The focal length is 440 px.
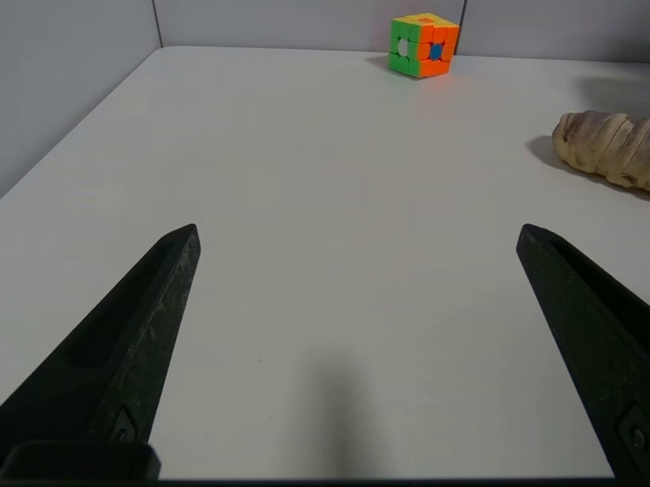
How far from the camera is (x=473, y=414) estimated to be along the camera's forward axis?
0.723 ft

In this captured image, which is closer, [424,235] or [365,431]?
[365,431]

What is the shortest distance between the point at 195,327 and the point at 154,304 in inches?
6.51

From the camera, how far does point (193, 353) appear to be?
0.239m

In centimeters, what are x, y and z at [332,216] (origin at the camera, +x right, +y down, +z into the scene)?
(0.5, -2.1, 33.4)

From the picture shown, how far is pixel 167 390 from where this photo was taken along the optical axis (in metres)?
0.223

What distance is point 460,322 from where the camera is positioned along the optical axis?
0.858ft

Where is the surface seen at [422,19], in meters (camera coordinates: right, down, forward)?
(0.122, -0.279, 0.542)

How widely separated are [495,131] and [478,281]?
228mm

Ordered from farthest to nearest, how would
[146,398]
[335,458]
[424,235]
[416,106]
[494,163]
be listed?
[416,106] > [494,163] > [424,235] > [335,458] > [146,398]

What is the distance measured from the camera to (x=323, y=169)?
38.4 cm

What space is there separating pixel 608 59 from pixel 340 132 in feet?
1.578

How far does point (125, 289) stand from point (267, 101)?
430 mm

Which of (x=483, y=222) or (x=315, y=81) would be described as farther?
(x=315, y=81)

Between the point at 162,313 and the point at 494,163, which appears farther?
the point at 494,163

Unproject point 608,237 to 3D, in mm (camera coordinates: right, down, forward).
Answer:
(209, -4, 323)

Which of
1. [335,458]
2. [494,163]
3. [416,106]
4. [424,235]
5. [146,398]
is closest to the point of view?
[146,398]

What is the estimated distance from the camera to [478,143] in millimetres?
429

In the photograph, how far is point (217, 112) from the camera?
467 millimetres

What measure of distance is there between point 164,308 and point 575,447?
0.683 ft

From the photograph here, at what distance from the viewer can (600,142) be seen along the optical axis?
357mm

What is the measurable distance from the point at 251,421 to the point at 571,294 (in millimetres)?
162

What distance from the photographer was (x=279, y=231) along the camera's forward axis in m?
0.318
